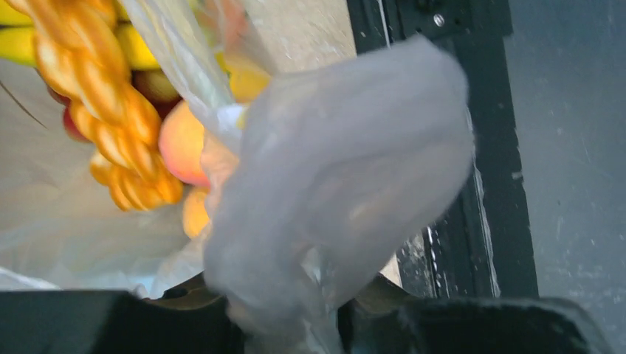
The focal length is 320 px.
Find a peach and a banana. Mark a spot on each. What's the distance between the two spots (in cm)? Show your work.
Peach: pixel (181, 138), depth ≈ 22.3 cm
Banana: pixel (16, 36), depth ≈ 22.3 cm
Offset across the image ≈ 13.8 cm
Depth offset = 22.3 − 22.3 = 0.0 cm
Straight-line distance = √(offset across the image² + depth offset²) = √(13.8² + 0.0²) = 13.8 cm
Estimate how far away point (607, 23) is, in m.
0.326
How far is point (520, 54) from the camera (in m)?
0.329
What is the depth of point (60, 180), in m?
0.338
